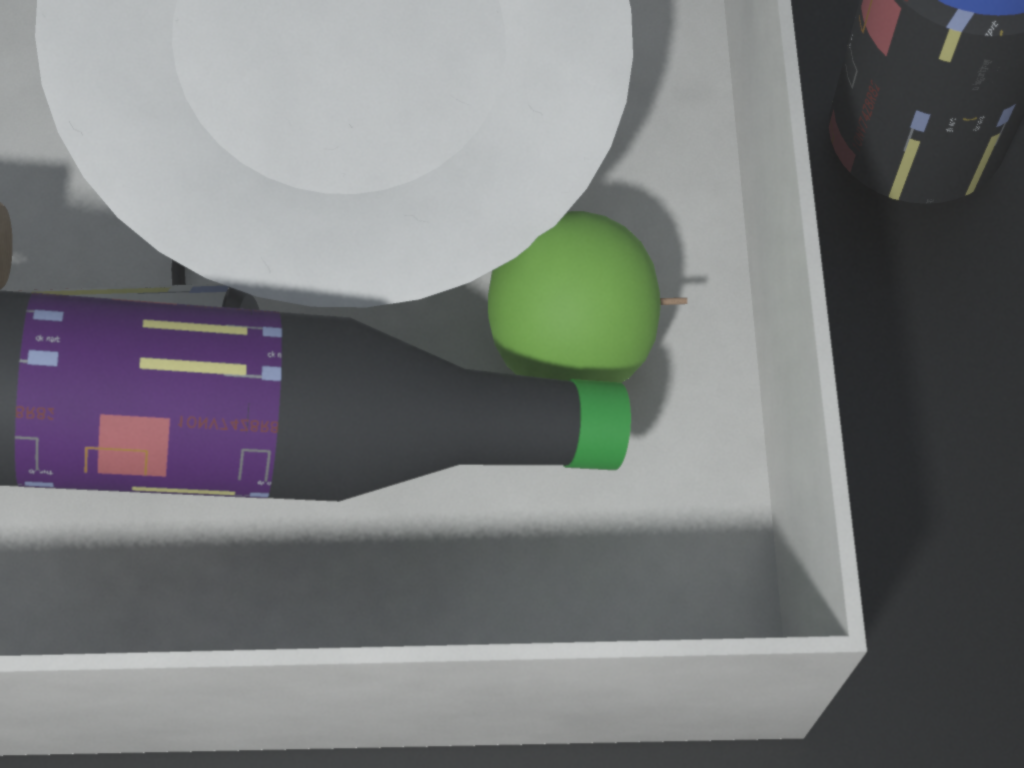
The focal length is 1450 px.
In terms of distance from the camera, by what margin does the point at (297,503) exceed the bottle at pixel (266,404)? 10.3 centimetres
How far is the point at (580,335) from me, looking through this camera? 49.7 centimetres
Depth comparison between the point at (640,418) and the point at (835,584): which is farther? the point at (640,418)
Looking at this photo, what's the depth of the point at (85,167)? 49.4 centimetres
